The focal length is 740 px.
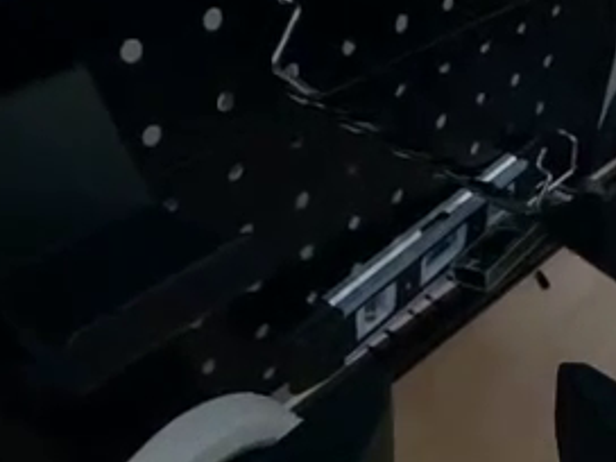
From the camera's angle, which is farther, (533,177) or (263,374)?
(533,177)

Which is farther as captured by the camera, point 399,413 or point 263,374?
point 399,413

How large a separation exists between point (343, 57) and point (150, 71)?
0.091 m

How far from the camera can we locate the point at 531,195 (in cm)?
46.6

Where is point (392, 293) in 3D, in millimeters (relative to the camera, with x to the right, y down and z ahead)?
(45, 33, 383)

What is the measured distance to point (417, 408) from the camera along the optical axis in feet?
1.418

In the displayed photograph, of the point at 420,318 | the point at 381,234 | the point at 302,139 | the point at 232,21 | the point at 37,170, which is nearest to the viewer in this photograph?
the point at 37,170

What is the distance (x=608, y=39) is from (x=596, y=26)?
0.074 ft

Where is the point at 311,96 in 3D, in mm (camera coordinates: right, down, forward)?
(2, -55, 308)

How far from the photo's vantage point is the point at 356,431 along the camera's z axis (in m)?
0.080

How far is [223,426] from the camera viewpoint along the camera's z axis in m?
0.254

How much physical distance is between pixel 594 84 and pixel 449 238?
16.8 cm

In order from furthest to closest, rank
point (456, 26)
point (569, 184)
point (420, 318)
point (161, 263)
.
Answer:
1. point (569, 184)
2. point (420, 318)
3. point (456, 26)
4. point (161, 263)

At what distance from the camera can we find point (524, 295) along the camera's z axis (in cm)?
49.4

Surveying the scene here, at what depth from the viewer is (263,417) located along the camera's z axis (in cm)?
26.3

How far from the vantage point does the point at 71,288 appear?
194 mm

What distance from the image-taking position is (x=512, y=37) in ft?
1.278

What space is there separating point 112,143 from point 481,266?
9.76 inches

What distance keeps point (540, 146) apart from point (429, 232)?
0.394ft

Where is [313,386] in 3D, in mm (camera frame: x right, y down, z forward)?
(4, 83, 392)

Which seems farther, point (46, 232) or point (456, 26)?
point (456, 26)

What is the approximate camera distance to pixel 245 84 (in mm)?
283

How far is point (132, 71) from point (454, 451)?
279 millimetres
